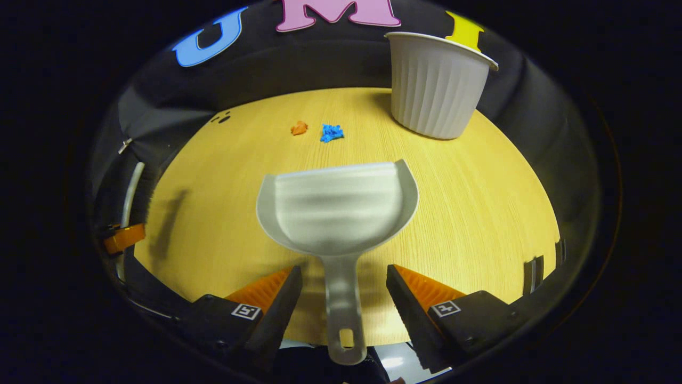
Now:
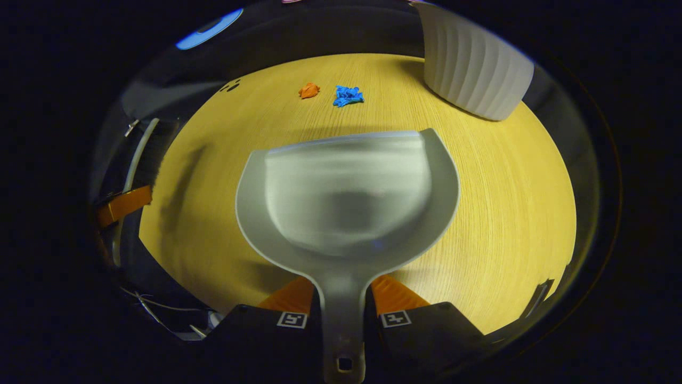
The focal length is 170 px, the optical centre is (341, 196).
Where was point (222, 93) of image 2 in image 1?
[213, 124]
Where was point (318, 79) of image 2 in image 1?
[305, 116]
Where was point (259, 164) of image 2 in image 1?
[271, 185]
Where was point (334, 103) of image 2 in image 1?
[321, 139]
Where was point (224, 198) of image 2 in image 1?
[233, 217]
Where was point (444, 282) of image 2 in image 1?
[424, 264]
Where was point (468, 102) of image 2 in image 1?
[425, 127]
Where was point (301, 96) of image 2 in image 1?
[293, 132]
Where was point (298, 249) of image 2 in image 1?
[306, 250]
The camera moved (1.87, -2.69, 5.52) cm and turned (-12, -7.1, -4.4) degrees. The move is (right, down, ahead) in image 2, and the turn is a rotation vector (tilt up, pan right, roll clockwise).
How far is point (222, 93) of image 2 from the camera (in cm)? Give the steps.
In image 1: (213, 124)
Lens distortion: too large to triangulate
Depth by eye ≈ 36.0 cm
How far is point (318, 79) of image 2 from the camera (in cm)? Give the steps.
In image 1: (305, 116)
Lens distortion: too large to triangulate
Depth by eye ≈ 25.8 cm
